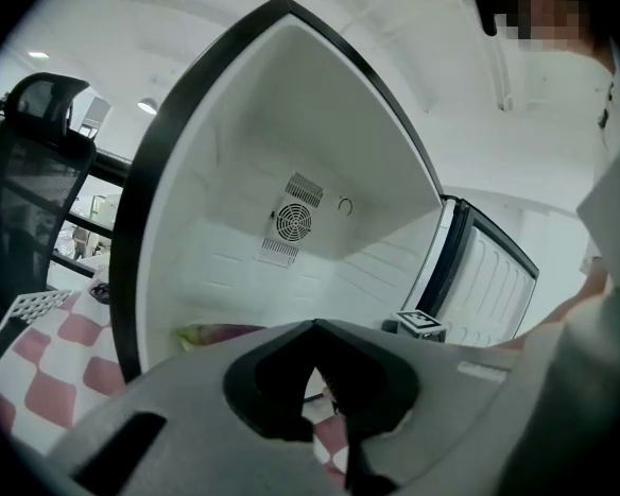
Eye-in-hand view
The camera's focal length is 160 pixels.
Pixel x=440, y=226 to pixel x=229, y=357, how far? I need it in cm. ~38.7 cm.
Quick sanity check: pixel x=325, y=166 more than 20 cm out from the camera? Yes.
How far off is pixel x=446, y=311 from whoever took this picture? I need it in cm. ~26.2 cm.
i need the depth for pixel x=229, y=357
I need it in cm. ~6.1 cm.
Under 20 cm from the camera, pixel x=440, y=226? No.
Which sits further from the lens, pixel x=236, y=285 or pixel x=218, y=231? Pixel x=236, y=285.
